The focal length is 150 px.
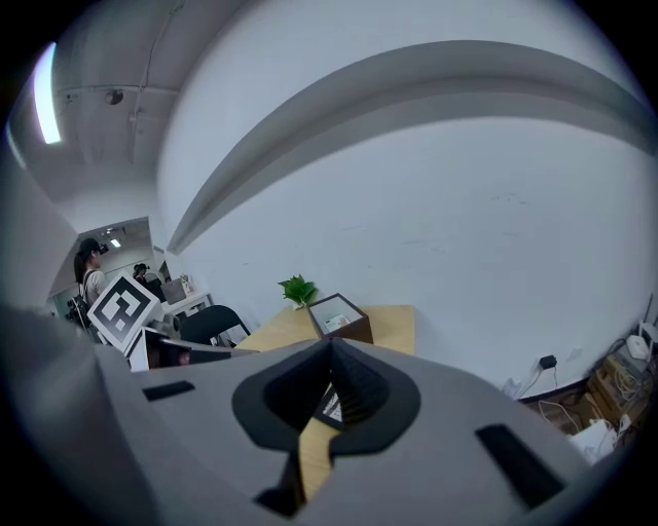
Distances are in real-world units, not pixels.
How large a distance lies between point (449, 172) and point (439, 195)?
0.078m

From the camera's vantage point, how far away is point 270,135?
1.602 ft

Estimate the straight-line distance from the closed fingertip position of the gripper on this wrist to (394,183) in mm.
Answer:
491

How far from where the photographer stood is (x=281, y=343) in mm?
503

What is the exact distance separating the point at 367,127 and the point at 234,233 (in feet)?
3.049

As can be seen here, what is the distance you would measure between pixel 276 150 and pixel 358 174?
0.410 meters

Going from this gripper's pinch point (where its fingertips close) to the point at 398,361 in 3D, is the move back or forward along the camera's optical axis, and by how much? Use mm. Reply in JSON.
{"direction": "back", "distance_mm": 36}

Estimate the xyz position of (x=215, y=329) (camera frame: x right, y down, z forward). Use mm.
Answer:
(-763, 444, 852)

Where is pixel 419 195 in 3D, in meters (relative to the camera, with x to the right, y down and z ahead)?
(0.272, -0.203, 0.411)

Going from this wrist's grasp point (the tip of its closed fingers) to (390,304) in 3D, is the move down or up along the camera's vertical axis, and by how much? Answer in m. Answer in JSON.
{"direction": "down", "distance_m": 0.105}

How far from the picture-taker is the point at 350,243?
1.858 ft

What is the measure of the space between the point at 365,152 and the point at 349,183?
0.117m

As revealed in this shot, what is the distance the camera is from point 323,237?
61.2 centimetres

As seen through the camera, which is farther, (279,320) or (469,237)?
(279,320)

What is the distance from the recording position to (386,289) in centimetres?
54.7

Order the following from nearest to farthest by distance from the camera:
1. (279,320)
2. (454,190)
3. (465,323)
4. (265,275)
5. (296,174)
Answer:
(454,190) → (465,323) → (296,174) → (279,320) → (265,275)

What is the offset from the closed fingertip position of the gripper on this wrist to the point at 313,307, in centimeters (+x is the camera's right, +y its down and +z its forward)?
(-5.2, 10.5, 42.4)

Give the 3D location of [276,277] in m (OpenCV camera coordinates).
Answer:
(-0.296, 0.083, 0.824)

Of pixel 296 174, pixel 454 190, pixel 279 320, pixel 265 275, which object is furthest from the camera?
pixel 265 275

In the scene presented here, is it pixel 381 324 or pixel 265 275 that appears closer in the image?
pixel 381 324

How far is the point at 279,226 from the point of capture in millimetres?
706

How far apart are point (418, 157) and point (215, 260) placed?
1.531m

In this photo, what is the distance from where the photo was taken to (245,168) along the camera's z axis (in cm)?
69.0

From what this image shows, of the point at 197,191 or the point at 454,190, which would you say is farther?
the point at 197,191

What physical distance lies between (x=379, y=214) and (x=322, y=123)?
408 mm

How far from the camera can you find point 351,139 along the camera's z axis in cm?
44.6

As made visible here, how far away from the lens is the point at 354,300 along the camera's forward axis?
627 mm
